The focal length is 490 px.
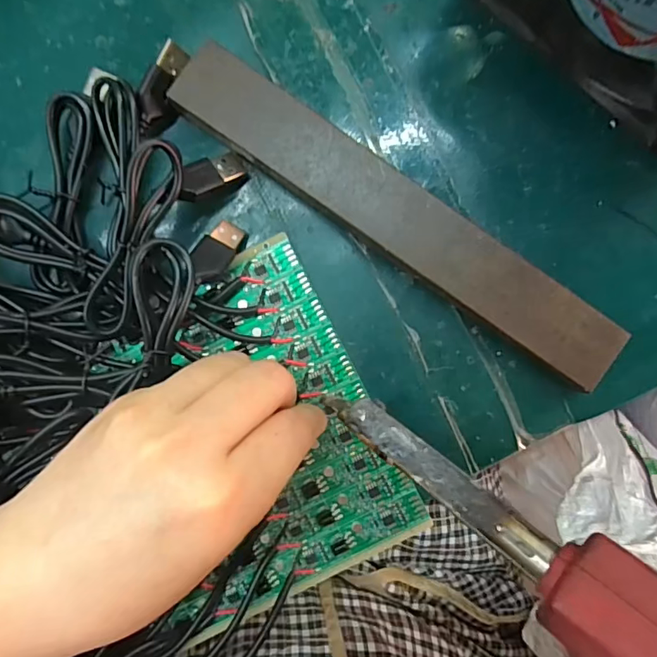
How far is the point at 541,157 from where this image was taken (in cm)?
21.3

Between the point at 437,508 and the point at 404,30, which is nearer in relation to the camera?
the point at 404,30

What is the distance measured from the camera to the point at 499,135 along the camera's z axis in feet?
0.703

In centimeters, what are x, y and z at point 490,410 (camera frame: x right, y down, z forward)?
(7.0, 3.6, 21.4)

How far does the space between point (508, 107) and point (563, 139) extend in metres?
0.027

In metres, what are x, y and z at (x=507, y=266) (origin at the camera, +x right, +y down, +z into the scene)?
(0.073, -0.025, 0.199)

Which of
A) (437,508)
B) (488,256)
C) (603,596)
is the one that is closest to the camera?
(603,596)

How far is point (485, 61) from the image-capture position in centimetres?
21.3

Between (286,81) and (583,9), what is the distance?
11.7cm

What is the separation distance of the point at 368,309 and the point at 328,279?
22 mm

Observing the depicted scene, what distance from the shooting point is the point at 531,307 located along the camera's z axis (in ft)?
0.657

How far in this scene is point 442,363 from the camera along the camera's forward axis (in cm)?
21.4

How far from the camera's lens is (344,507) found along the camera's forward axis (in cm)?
21.4

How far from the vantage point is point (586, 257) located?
8.49 inches

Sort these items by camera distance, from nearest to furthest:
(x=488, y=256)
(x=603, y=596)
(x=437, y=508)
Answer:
(x=603, y=596)
(x=488, y=256)
(x=437, y=508)

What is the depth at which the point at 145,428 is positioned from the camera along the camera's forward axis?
0.465 feet

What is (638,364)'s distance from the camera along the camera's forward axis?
8.41 inches

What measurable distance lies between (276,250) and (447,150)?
86mm

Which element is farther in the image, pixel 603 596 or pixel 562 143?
pixel 562 143

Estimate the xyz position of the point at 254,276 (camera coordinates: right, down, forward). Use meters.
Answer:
(-0.032, -0.023, 0.215)

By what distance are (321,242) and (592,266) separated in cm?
11.9

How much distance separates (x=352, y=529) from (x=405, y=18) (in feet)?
0.733
